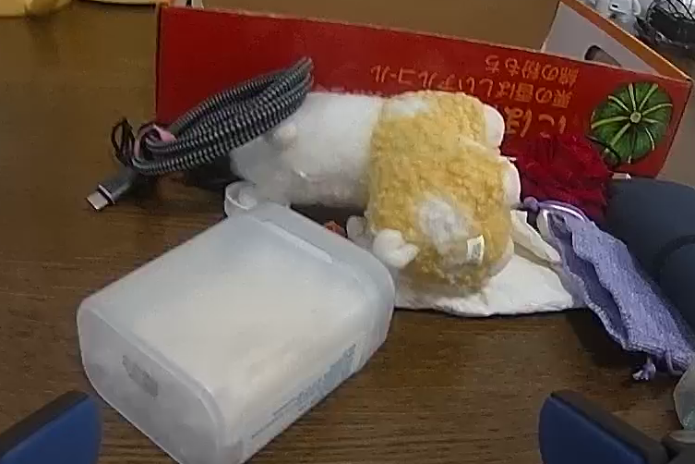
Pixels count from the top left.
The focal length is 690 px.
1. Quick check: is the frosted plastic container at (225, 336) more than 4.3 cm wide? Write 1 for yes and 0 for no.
1
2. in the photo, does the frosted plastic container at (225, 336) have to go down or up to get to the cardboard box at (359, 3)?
up
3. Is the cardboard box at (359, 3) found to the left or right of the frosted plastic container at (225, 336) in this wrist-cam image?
right
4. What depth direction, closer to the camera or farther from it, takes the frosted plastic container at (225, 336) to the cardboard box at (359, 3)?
farther
